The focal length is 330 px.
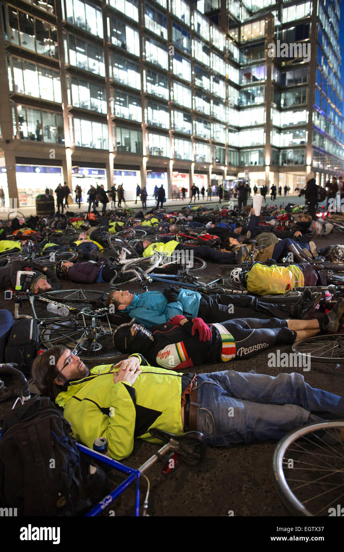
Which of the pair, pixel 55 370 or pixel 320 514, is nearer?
pixel 320 514

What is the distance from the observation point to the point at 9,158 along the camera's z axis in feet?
92.8

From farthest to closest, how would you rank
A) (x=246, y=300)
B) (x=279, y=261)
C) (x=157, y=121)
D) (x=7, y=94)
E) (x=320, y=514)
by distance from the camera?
(x=157, y=121), (x=7, y=94), (x=279, y=261), (x=246, y=300), (x=320, y=514)

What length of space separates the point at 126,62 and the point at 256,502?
1815 inches

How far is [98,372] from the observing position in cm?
294

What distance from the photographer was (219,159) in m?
60.1

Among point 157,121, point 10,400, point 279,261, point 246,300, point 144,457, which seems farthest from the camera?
point 157,121

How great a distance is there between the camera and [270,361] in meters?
3.77

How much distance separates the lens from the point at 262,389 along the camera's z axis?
8.86ft

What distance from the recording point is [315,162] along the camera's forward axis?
68.7m

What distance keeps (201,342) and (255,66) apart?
75620 mm

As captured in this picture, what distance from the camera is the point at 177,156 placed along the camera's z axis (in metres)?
48.8

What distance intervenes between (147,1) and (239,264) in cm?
4776

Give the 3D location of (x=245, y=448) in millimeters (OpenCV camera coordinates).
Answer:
(579, 1363, 2578)

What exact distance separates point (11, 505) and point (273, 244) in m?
7.34

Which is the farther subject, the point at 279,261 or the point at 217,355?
the point at 279,261

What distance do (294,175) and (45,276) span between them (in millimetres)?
74393

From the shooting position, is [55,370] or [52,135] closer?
[55,370]

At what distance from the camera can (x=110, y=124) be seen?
123ft

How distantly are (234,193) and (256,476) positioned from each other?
2743 cm

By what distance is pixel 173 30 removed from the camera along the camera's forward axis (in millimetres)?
46156

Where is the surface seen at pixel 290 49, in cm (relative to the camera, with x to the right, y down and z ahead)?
(2247, -4301, 6206)

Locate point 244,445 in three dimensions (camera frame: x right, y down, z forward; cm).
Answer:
(58, 136, 262)
